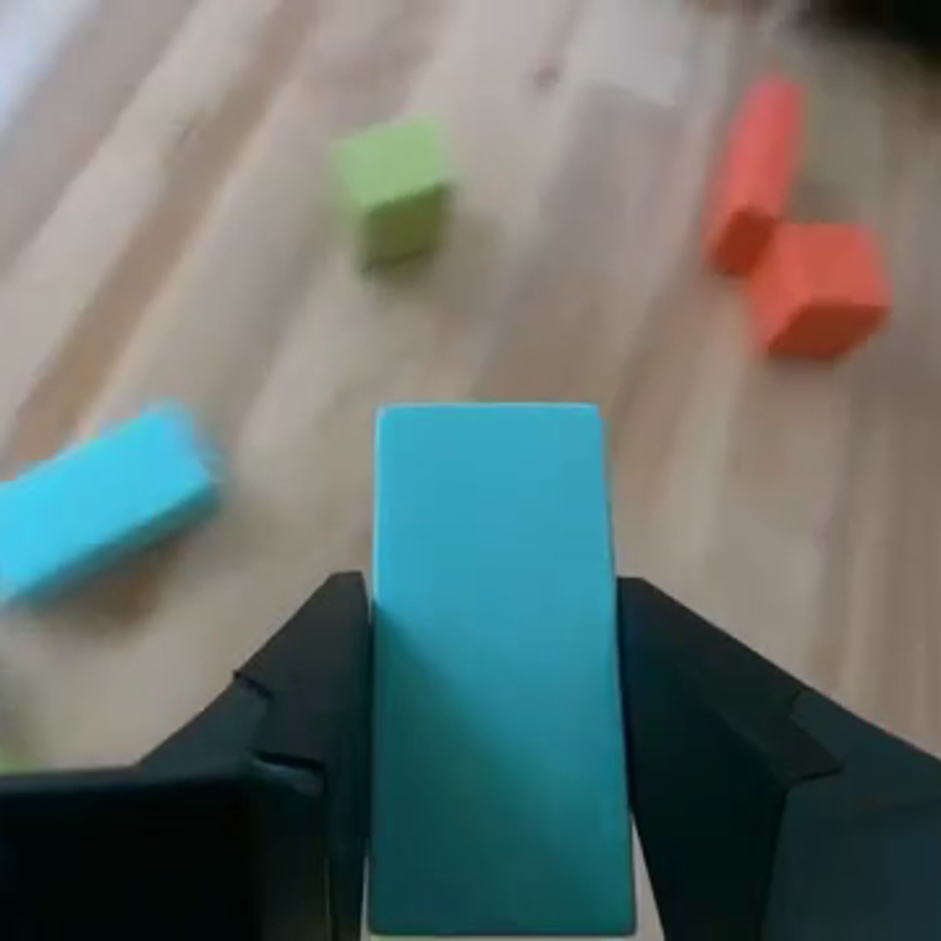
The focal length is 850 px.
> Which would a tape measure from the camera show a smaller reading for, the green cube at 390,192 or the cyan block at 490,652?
the cyan block
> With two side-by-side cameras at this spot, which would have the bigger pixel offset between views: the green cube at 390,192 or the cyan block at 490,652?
the cyan block
